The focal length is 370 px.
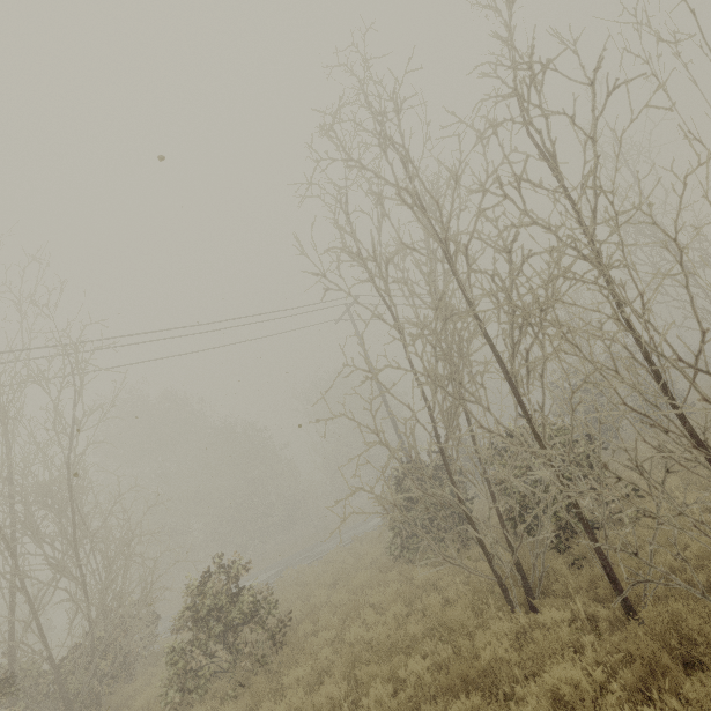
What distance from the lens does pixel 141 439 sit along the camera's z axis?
3210cm

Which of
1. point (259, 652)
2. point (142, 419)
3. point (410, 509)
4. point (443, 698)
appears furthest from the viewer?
point (142, 419)

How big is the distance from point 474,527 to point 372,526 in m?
18.9

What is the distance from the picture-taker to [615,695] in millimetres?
4130

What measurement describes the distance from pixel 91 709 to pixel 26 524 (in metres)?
5.32

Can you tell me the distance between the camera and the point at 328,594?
13.0 m

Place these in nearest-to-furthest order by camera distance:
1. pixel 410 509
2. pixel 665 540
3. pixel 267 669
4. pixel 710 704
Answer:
pixel 710 704 < pixel 665 540 < pixel 267 669 < pixel 410 509

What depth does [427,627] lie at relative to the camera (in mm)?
7844

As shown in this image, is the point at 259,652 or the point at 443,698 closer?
the point at 443,698

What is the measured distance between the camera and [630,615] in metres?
5.30

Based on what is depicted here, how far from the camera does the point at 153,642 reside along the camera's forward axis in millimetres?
12205

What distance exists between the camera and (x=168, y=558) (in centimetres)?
2928

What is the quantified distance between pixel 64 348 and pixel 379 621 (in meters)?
11.3

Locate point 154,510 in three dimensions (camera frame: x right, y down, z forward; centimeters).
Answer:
(-1544, 1193, 2855)

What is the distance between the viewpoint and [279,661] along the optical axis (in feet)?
29.8

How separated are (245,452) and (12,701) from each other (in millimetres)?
25398

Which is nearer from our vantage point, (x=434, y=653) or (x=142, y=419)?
(x=434, y=653)

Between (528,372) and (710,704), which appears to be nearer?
(710,704)

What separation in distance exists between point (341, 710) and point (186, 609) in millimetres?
4847
